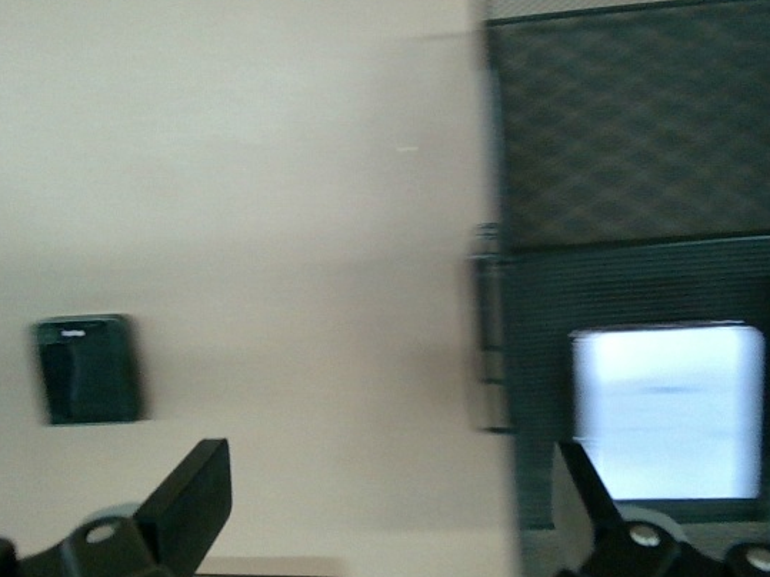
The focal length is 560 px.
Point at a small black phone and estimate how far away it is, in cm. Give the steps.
Location: (86, 369)
Opposite edges: (82, 316), (94, 422)
Span in the image = √((94 - 82)² + (422 - 316)²) = 107 px
Actual span ≈ 8.4 cm
Depth = focal length × actual span / span in the image = 560 × 8.4 / 107 = 44.0 cm
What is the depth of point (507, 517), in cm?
41.6
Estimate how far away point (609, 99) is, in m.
0.367
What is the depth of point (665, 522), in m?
0.306
